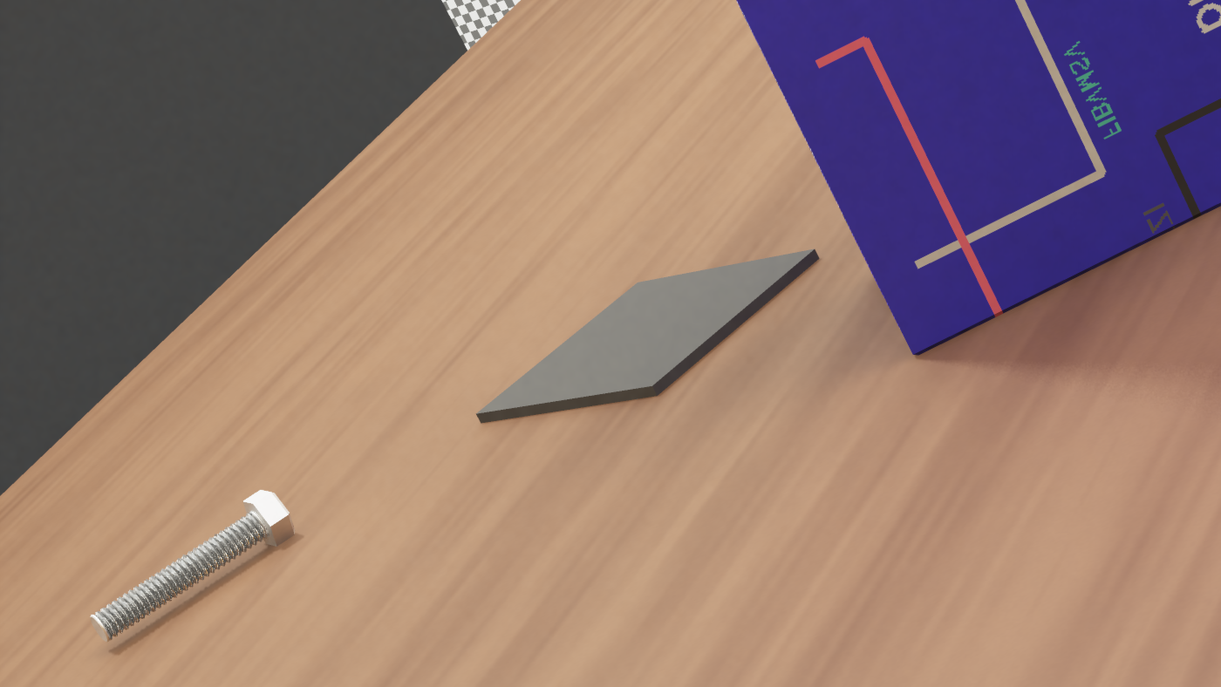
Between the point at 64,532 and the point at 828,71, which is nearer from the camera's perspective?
the point at 828,71

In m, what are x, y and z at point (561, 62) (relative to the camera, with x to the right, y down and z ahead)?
(-0.013, -0.072, 0.985)

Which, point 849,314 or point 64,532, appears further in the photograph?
point 64,532

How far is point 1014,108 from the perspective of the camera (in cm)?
62.0

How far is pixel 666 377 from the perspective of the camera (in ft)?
2.237

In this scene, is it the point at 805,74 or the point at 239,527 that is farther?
the point at 239,527

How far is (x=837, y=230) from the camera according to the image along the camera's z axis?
72.2cm

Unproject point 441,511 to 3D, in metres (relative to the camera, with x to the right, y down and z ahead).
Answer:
(-0.030, 0.030, 0.678)

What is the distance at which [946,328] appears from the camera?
630mm

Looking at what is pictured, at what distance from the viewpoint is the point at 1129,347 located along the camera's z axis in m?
0.587

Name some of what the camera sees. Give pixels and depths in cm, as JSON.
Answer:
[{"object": "tile", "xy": [647, 337], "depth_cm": 70.9}]

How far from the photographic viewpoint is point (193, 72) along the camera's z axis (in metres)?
1.315

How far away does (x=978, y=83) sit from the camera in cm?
61.9

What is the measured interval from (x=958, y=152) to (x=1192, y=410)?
87 mm

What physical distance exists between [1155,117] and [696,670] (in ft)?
0.442

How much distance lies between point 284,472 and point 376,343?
0.217 ft

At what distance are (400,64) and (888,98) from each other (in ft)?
2.687

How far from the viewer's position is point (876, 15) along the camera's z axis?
615 millimetres
